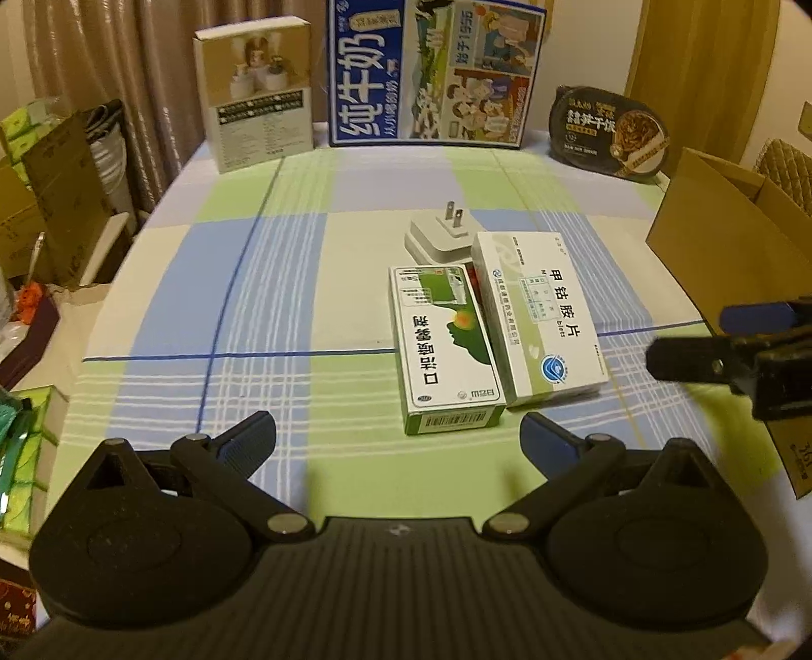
Would cropping away the right half of this picture keep the blue round logo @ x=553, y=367 in view?
no
Were the blue round logo exchanged with an item placed at the very middle of the picture, in which direction, left or right, would the item be carried?
right
To push the beige product box @ x=252, y=65 off the nearer of the photo's left and right edges, which side of it do I poke, right or left?
right
Is the beige product box @ x=252, y=65 closer to the right or left edge of the photo?
left
